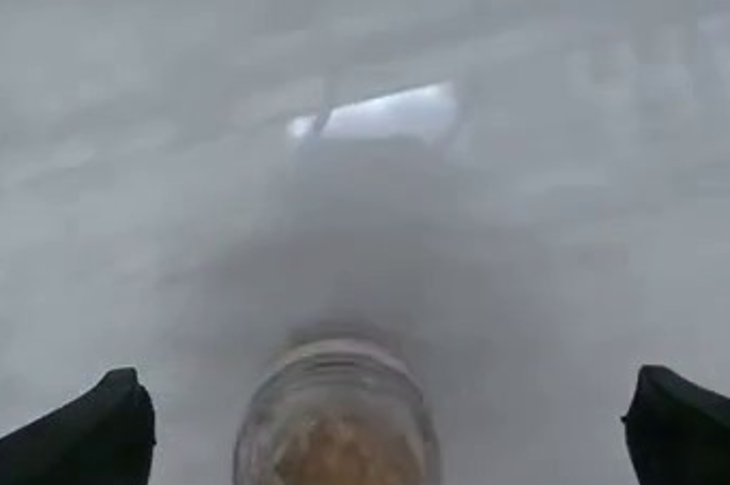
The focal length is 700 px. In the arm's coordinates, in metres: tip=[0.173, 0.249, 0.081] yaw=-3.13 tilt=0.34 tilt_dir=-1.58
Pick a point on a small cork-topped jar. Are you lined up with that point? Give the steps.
Small cork-topped jar: pixel (336, 451)
Going straight down, the gripper lands at: (379, 386)
Offset right in the image ≈ -0.008 m
Offset up in the image ≈ -0.011 m
Image right, in the arm's axes = (cos(yaw), sin(yaw)) = (cos(-3.13), sin(-3.13)) = (-1.000, -0.012)
Image up, in the arm's axes = (-sin(yaw), cos(yaw)) = (0.012, -1.000)
Move = offset right × image right + offset up × image up = -0.008 × (-1.000, -0.012) + (-0.011) × (0.012, -1.000) = (0.008, 0.011) m
Goal = tip + move = (0.173, 0.249) + (0.008, 0.011) = (0.181, 0.260) m
Distance to move = √(0.008² + 0.011²) = 0.014 m
Lined up (within 0.02 m)? 0.014 < 0.02, so yes
